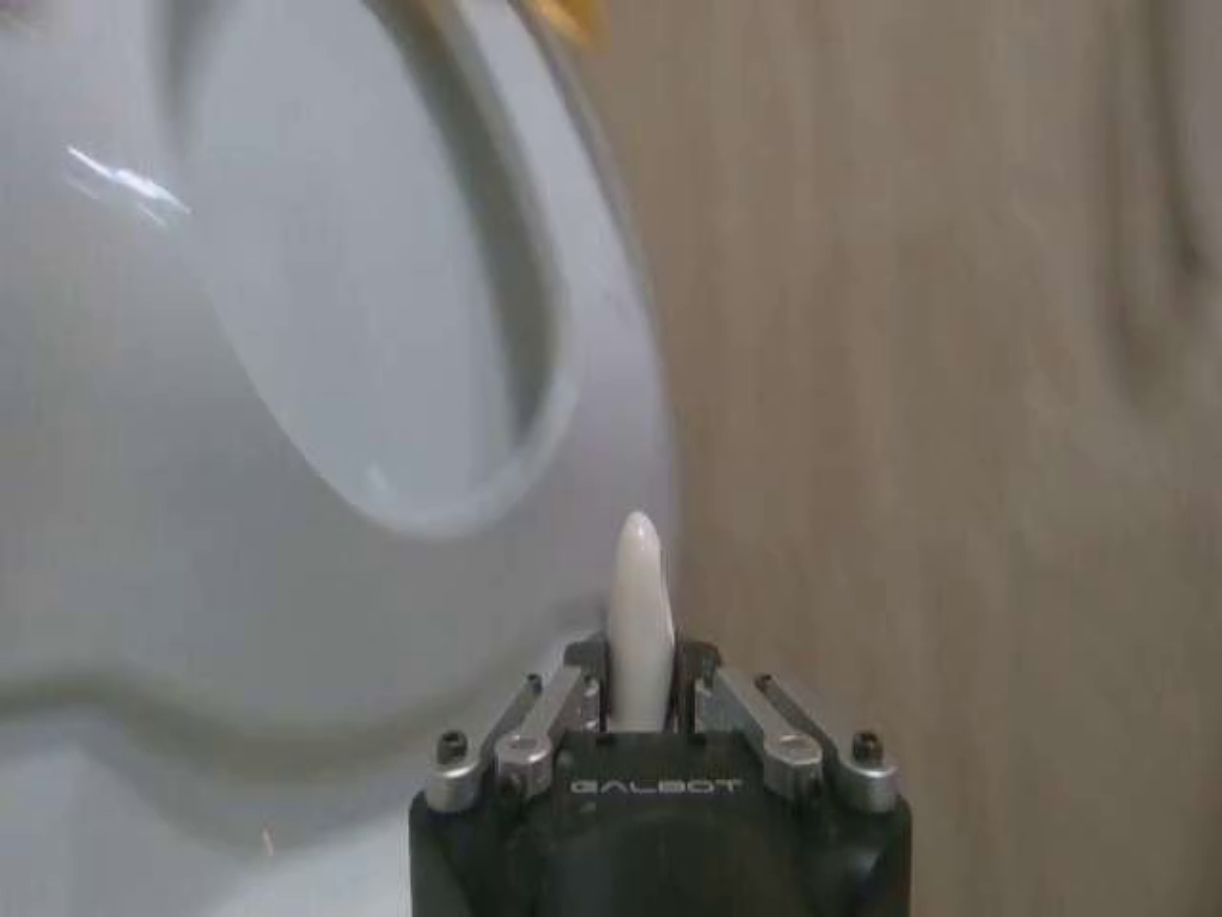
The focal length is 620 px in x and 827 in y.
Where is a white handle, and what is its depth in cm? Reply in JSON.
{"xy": [638, 606], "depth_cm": 19.3}
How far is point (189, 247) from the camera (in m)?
0.20
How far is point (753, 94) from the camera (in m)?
0.74
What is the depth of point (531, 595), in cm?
33.1
